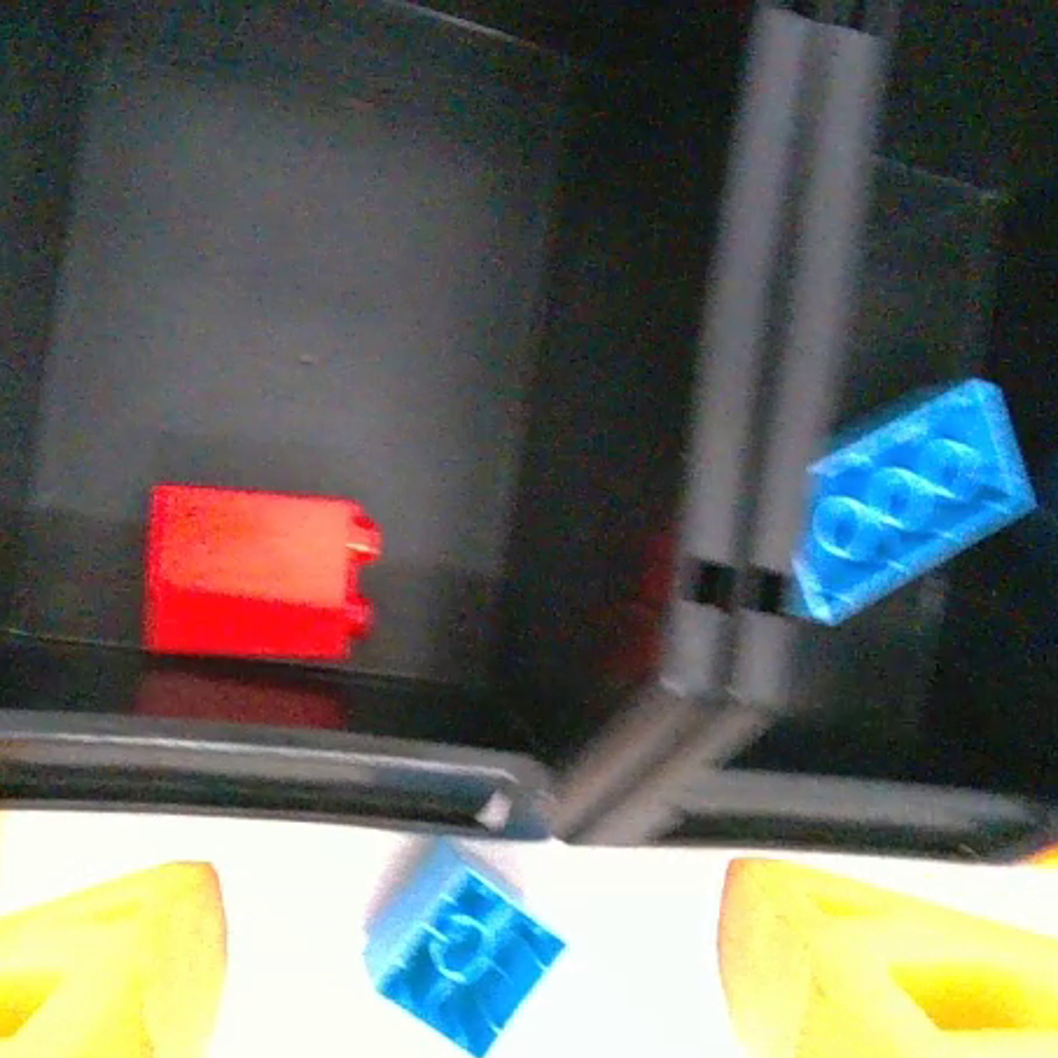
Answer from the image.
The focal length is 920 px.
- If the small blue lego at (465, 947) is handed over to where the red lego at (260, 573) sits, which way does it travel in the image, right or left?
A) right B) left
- B
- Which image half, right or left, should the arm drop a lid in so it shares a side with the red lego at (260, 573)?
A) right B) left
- B
